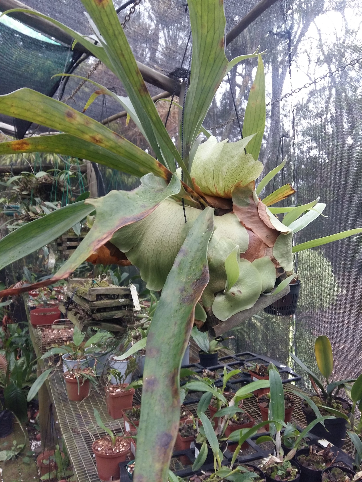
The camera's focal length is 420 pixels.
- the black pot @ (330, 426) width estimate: 14 centimeters
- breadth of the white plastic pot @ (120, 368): 11 centimeters
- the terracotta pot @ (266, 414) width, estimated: 12 centimeters
